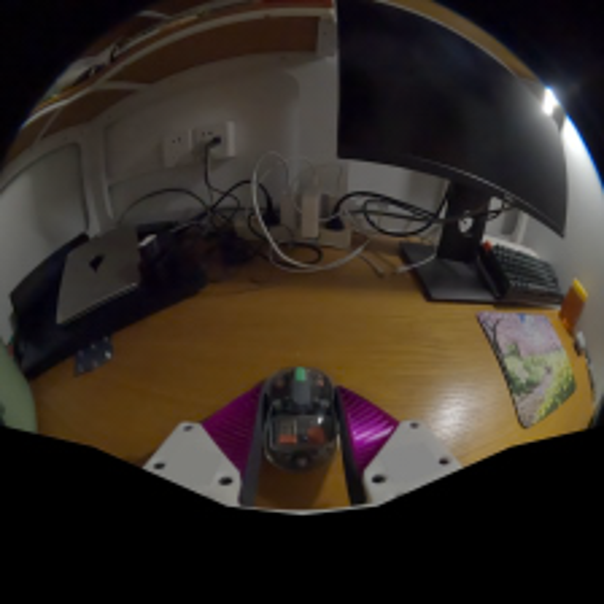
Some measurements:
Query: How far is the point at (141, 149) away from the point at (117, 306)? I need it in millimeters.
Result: roughly 451 millimeters
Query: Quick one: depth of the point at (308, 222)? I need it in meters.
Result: roughly 0.381 meters
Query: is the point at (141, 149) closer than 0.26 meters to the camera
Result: nope
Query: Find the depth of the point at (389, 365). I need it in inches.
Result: roughly 9.1 inches
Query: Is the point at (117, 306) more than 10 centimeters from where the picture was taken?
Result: yep
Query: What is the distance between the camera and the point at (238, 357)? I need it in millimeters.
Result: roughly 236 millimeters
